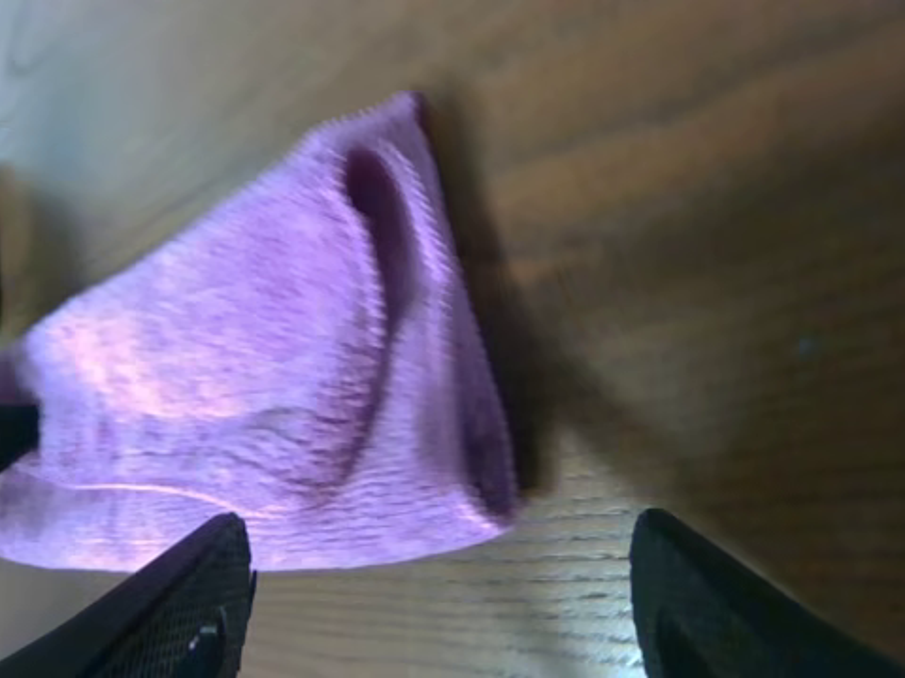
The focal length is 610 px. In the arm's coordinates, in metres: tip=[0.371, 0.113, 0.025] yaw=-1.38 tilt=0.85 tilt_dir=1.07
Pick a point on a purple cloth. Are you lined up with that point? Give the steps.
Purple cloth: pixel (259, 385)
Where the gripper would land, going straight down: (554, 520)
Error right in the picture ≈ -0.074 m
Error up in the picture ≈ 0.027 m
Picture right, in the arm's axes = (cos(yaw), sin(yaw)) = (cos(-1.38), sin(-1.38)) = (0.190, -0.982)
Picture up, in the arm's axes = (-sin(yaw), cos(yaw)) = (0.982, 0.190)
Move = error right × picture right + error up × picture up = -0.074 × (0.190, -0.982) + 0.027 × (0.982, 0.190) = (0.012, 0.078) m
Goal = tip + move = (0.371, 0.113) + (0.012, 0.078) = (0.383, 0.191) m
Length of the move = √(0.012² + 0.078²) = 0.079 m
Lined up (within 0.02 m)? 0.079 ≥ 0.02, so no
